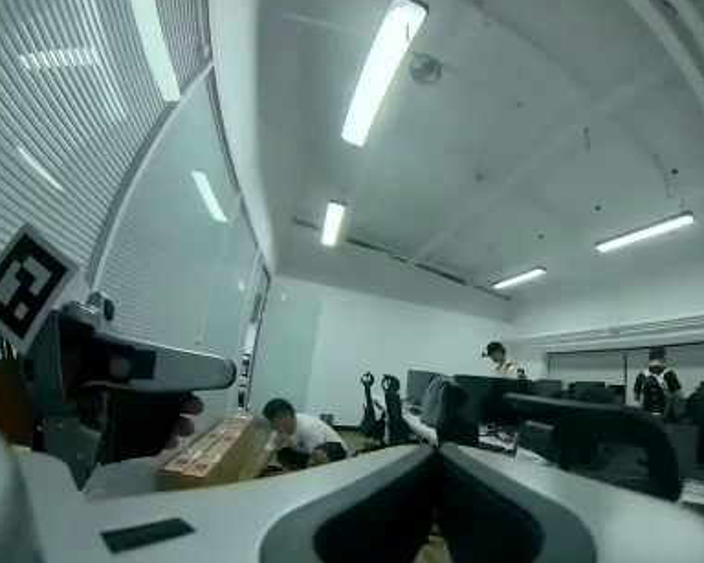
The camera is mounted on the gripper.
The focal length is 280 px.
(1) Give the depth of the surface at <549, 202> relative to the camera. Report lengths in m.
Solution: Somewhere near 2.920 metres.
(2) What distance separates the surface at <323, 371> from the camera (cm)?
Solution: 482.8 centimetres, roughly.
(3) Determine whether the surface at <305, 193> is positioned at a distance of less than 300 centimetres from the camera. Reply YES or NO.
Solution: NO
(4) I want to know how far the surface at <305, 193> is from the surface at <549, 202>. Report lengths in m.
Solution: About 3.558 metres apart.
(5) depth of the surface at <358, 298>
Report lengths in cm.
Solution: About 534.6 centimetres from the camera.
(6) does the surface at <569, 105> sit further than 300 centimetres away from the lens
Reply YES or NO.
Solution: NO
